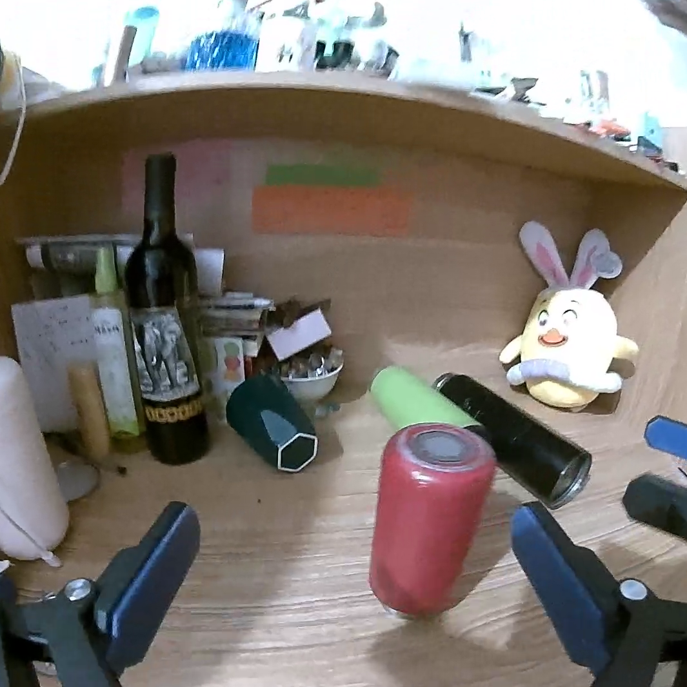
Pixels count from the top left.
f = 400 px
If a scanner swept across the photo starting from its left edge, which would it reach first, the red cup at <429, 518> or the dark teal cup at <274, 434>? The dark teal cup
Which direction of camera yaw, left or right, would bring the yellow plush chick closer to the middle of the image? Right
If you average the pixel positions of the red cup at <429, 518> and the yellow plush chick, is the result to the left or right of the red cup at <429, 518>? Right
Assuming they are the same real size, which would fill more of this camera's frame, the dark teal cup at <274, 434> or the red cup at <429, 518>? The red cup
